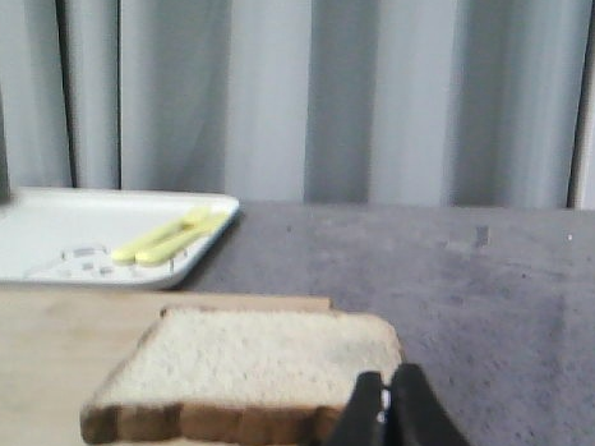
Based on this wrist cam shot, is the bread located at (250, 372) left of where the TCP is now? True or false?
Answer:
true
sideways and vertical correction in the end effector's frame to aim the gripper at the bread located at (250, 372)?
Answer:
left 0.068 m, then down 0.092 m
